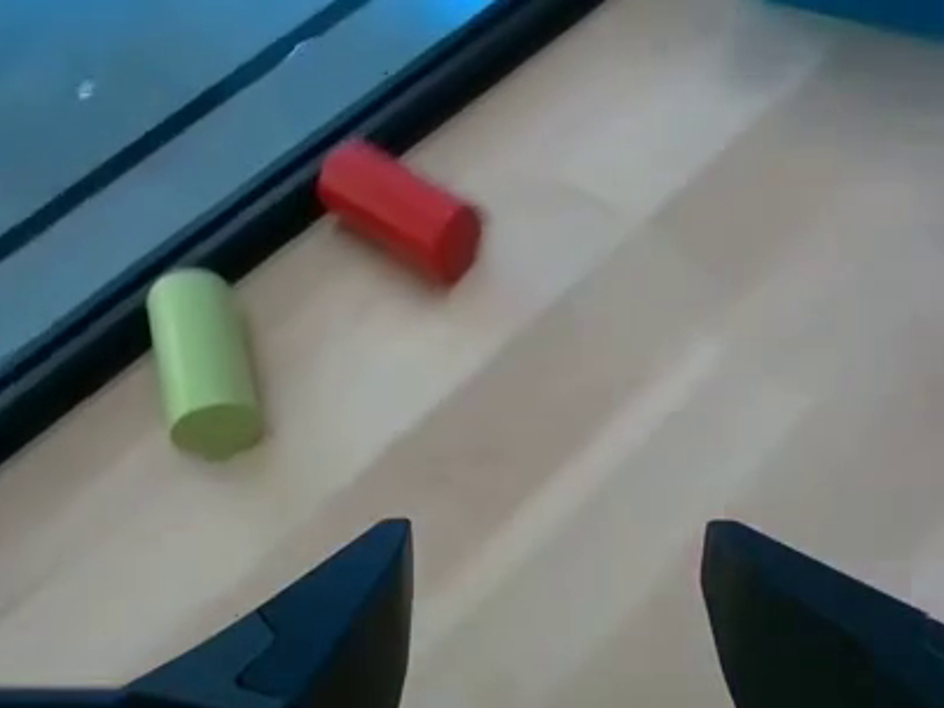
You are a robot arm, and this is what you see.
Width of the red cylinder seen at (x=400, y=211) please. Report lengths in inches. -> 1.2 in
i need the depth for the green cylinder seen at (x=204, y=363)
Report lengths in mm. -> 246 mm
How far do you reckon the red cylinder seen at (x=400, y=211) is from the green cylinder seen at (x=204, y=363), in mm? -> 86 mm
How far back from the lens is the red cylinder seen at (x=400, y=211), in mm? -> 269 mm
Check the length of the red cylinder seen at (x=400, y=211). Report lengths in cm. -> 6.7 cm
